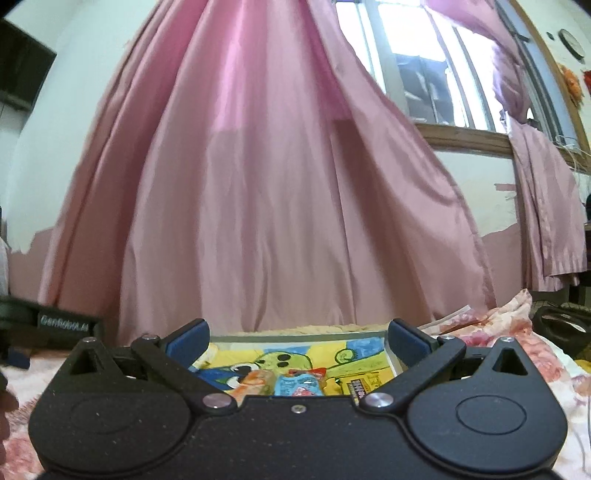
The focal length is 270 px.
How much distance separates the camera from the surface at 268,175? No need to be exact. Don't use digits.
Twenty-four inches
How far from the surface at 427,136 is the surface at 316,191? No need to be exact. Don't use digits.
Fourteen inches
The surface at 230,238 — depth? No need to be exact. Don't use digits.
Twenty-six inches
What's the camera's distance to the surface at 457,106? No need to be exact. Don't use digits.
Thirty inches
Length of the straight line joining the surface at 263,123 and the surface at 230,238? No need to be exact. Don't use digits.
Twelve inches
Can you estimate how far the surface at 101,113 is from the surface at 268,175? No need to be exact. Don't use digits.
Seventeen inches
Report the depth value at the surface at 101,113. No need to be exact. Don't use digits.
Seventeen inches
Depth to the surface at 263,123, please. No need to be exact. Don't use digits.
Twenty-four inches
